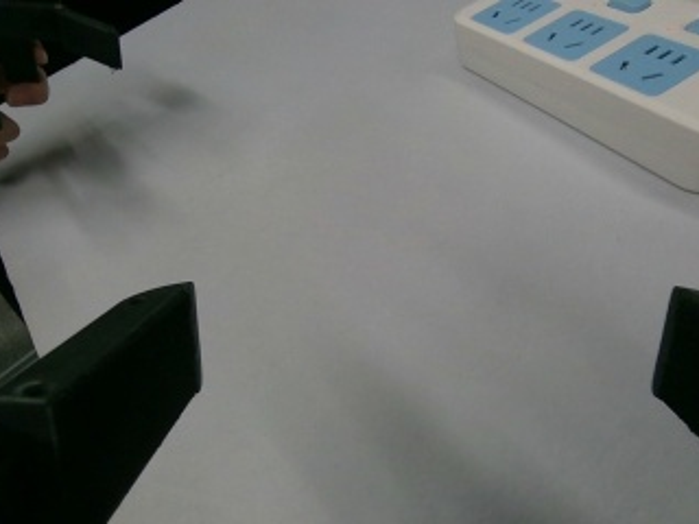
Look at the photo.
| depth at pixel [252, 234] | 0.244 m |
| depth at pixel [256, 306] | 0.212 m |
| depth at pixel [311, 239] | 0.227 m |
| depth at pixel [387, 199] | 0.227 m |
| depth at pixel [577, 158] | 0.202 m |
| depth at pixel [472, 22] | 0.247 m |
